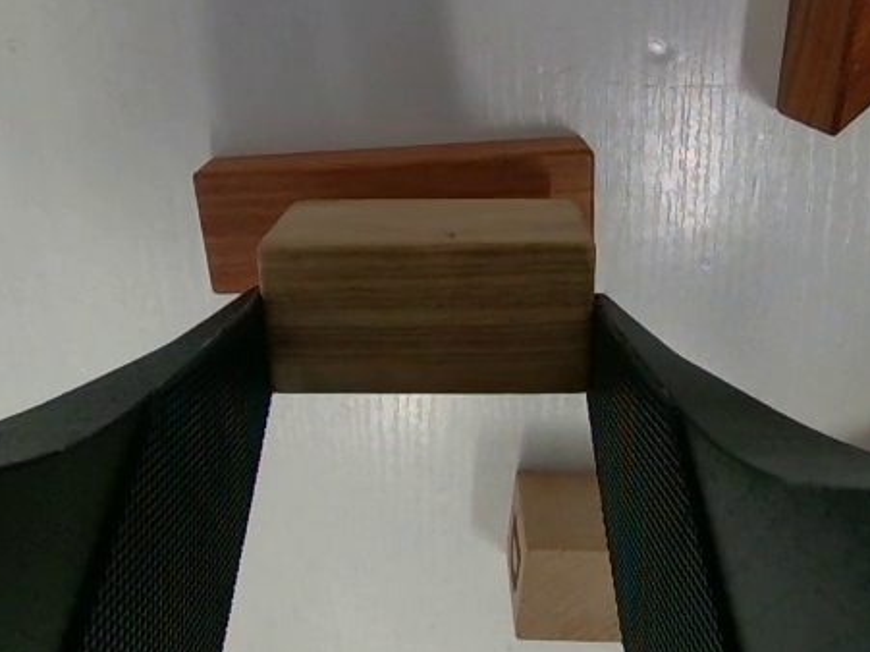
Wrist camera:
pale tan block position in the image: (427,280)
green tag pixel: Green tag not visible.
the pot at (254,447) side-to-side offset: Not in this picture.
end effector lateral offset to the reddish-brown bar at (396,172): Left: 0.9 centimeters.
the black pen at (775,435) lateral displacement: No black pen visible.
